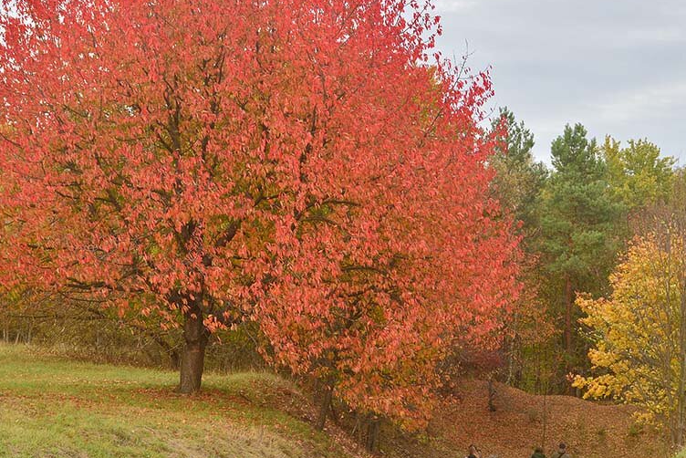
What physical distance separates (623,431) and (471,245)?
97.7 ft

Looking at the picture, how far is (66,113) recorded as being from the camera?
2281 centimetres

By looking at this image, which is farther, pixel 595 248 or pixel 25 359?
pixel 595 248

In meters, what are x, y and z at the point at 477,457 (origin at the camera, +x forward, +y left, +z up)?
(28.07, -4.28, -7.30)

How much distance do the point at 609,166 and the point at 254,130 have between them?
64.6m

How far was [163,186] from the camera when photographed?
70.0 feet

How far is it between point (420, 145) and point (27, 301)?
11915 mm

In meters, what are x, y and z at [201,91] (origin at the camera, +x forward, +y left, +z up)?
(22.96, 3.75, 3.62)

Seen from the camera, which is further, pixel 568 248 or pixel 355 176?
pixel 568 248

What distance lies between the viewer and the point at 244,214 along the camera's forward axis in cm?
2173

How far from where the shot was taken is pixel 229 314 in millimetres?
22958

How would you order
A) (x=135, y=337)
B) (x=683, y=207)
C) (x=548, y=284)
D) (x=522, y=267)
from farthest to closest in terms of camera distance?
(x=548, y=284) → (x=522, y=267) → (x=135, y=337) → (x=683, y=207)

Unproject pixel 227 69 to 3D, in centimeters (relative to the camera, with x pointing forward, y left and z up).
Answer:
(2233, 296, 408)

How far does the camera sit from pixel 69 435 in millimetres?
15353

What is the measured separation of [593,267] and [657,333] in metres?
25.7

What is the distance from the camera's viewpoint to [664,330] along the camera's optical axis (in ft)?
99.0

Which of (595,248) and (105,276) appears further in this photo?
(595,248)

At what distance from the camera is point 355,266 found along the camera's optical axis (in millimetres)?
23228

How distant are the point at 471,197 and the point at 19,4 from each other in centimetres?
1330

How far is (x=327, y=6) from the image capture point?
22.9 metres

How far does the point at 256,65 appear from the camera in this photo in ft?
73.1

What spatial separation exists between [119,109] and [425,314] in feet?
32.0

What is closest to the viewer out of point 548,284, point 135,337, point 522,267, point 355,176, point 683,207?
point 355,176
